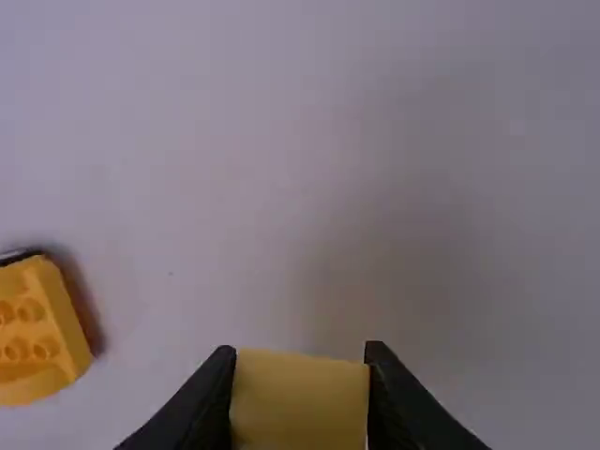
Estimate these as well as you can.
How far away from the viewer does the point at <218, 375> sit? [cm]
7.5 cm
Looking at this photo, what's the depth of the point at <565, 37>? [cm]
9.4 cm
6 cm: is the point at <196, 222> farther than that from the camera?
yes
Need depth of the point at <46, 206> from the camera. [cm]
15.0 cm
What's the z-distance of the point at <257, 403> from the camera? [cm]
8.2 cm
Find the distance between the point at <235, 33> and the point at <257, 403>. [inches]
4.1 in
